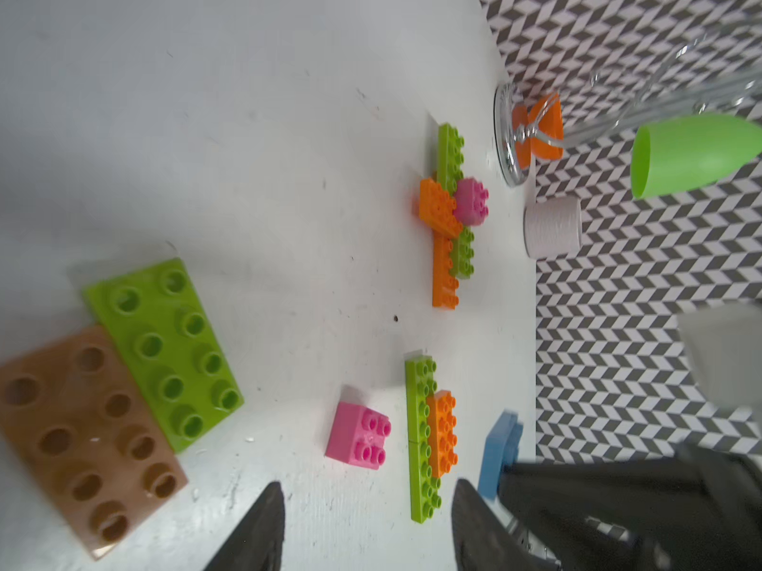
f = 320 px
Report the longest visible dimension of the lime brick at pixel <165, 346>.
6.4 cm
I'm trying to figure out if the brown brick at pixel <75, 434> or the lime brick at pixel <165, 346> is closer to the camera. Which?
the brown brick
How distant is the lime brick at pixel <165, 346> from the brown brick at pixel <75, 434>?
3.4 cm
